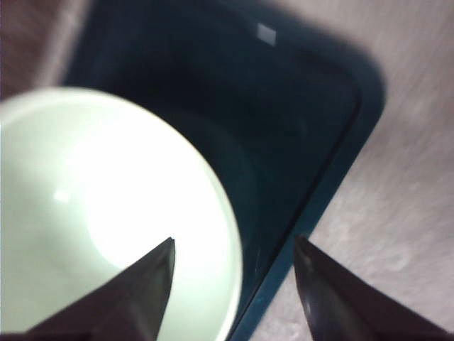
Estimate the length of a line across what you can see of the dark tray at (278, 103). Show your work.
Real size ≈ 16.1 cm
Edges: (72, 63), (322, 211)
Size in pixels = √((322 − 72)² + (211 − 63)²) = 291 px
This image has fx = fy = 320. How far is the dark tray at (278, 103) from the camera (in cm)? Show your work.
Depth = focal length × real size ÷ size in pixels = 320 × 16.1 ÷ 291 = 17.7 cm
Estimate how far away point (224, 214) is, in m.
0.126
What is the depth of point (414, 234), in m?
0.174
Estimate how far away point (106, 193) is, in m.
0.179
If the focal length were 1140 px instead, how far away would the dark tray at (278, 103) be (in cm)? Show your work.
Depth = focal length × real size ÷ size in pixels = 1140 × 16.1 ÷ 291 = 63.1 cm
